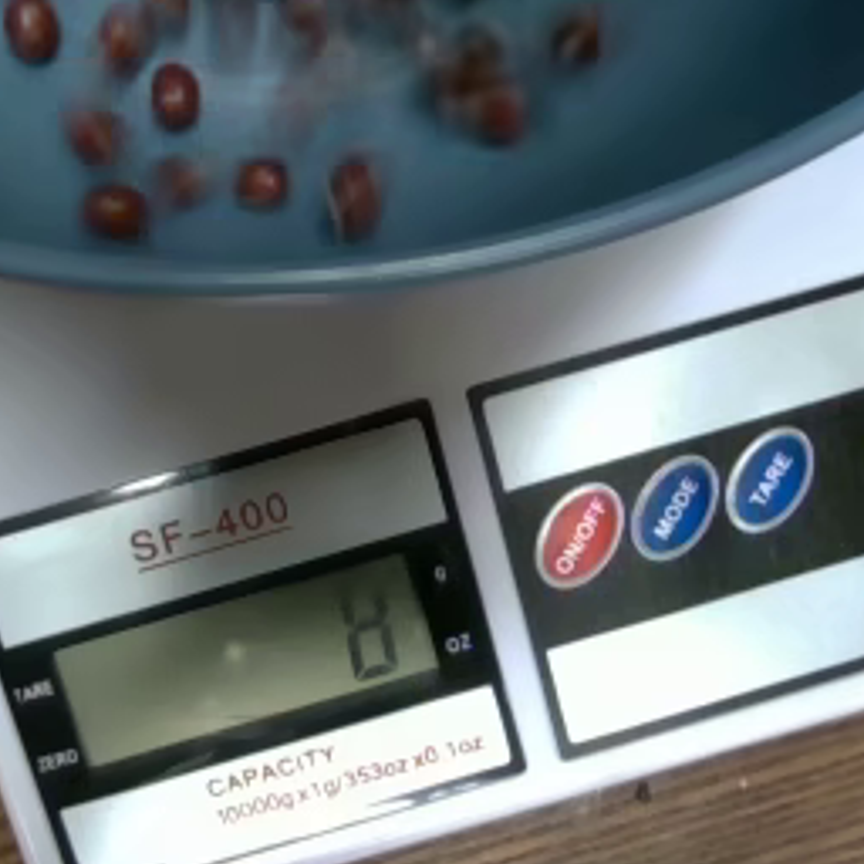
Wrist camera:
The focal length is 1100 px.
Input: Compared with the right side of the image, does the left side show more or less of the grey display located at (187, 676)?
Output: More.
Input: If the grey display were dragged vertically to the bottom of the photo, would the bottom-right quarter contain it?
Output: No.
